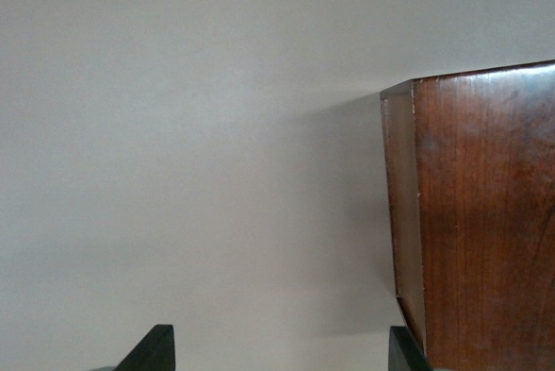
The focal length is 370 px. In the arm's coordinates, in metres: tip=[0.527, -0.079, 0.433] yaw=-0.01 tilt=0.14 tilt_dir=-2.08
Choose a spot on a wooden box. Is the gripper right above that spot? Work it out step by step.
Wooden box: at (495, 150)
Going straight down, the gripper lands at: (315, 188)
Offset right in the picture ≈ 0.186 m
Offset up in the picture ≈ 0.071 m
Picture right, in the arm's axes = (cos(yaw), sin(yaw)) = (cos(-0.01), sin(-0.01)) = (1.000, -0.010)
Picture up, in the arm's axes = (-sin(yaw), cos(yaw)) = (0.010, 1.000)
Move = offset right · picture right + offset up · picture up = 0.186 · (1.000, -0.010) + 0.071 · (0.010, 1.000) = (0.187, 0.069) m
New position = tip + move = (0.527, -0.079) + (0.187, 0.069) = (0.714, -0.010) m
Distance to move = √(0.187² + 0.069²) = 0.199 m
Lined up (within 0.02 m)? 0.199 ≥ 0.02, so no
